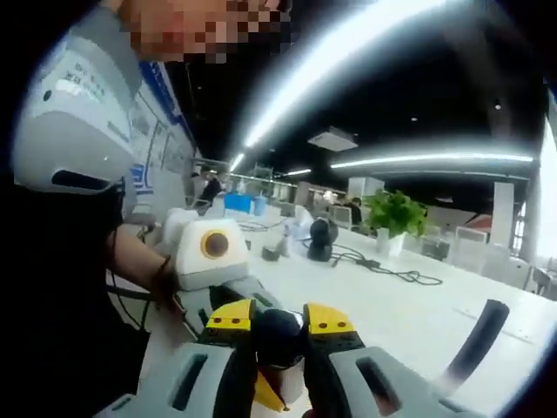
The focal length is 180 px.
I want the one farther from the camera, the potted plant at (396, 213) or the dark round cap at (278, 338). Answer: potted plant
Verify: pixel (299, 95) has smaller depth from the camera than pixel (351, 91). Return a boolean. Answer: False
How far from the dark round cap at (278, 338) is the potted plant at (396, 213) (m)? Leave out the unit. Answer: 0.80
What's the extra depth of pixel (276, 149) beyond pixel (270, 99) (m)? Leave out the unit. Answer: 2.40
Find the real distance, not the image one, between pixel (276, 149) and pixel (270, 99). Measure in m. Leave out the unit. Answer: 2.40
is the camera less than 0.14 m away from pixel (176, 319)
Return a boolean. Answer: False
